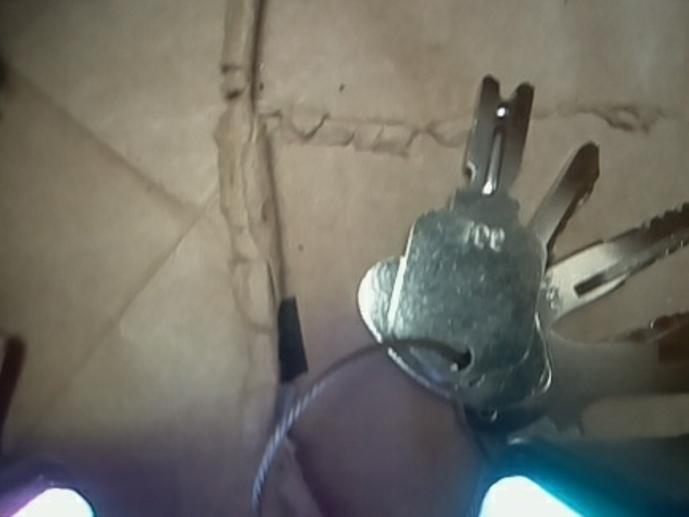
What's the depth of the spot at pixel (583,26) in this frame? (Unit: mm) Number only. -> 96
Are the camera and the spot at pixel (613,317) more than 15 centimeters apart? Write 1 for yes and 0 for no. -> 0
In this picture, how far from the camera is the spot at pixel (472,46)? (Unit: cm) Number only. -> 9.4
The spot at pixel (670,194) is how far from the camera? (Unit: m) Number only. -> 0.097
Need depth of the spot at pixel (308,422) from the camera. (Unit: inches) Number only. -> 3.6
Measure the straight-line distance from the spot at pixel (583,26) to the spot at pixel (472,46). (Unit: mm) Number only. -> 20
